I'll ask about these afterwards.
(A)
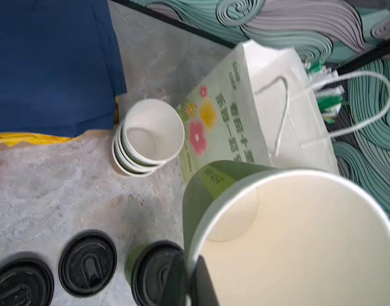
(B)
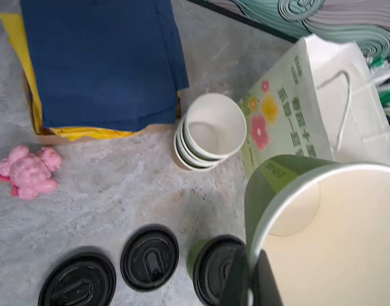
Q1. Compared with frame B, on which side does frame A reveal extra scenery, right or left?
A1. right

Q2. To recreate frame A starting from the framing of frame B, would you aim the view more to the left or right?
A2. right

